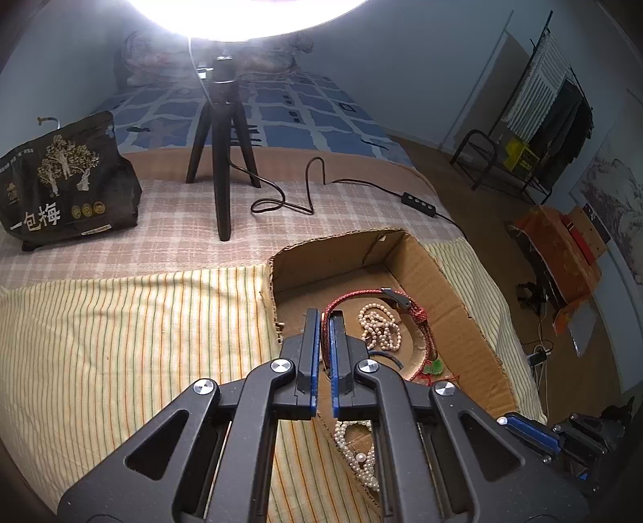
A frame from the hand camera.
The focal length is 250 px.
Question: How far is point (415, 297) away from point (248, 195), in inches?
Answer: 10.2 inches

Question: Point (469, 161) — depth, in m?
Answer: 1.909 metres

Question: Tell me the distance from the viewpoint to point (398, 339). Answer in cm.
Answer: 24.3 centimetres

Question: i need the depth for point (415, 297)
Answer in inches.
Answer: 10.7 inches

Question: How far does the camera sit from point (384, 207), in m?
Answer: 0.398 metres

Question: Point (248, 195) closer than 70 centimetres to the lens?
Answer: Yes

